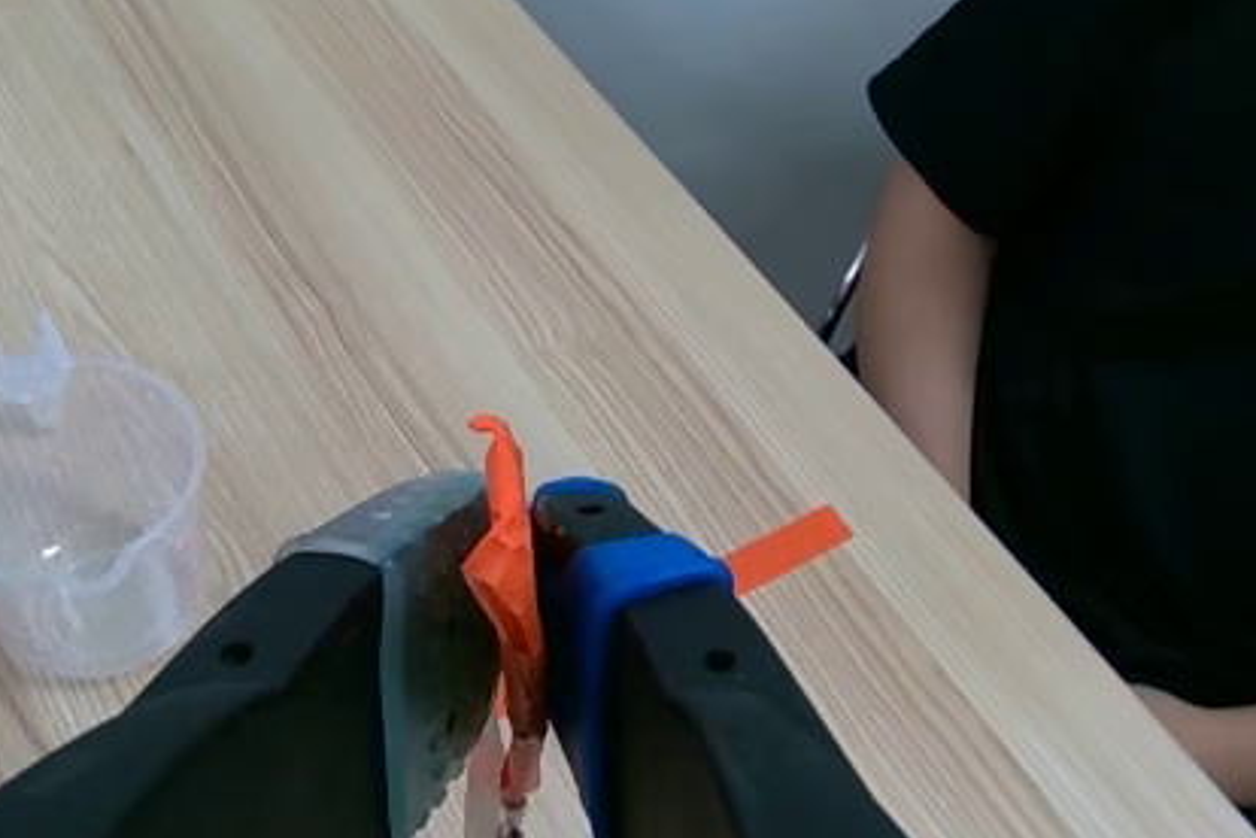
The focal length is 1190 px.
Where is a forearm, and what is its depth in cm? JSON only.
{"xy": [923, 302], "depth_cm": 74.3}
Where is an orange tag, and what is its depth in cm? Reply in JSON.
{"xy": [499, 569], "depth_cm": 11.3}
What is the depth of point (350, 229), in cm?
59.0
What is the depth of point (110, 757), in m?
0.074
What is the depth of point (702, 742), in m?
0.080
